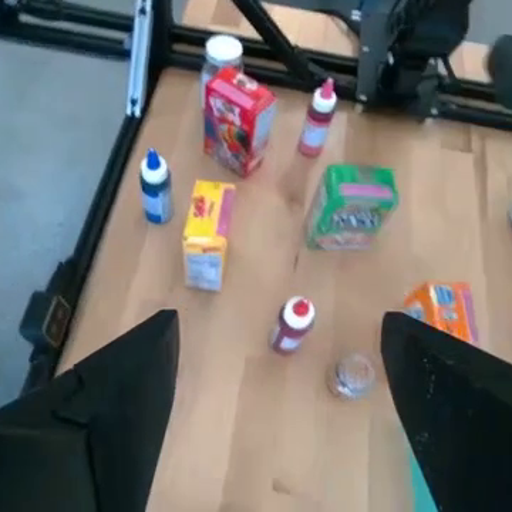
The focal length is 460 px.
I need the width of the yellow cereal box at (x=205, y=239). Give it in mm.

About 41 mm

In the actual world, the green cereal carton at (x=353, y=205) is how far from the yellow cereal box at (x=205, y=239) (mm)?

About 165 mm

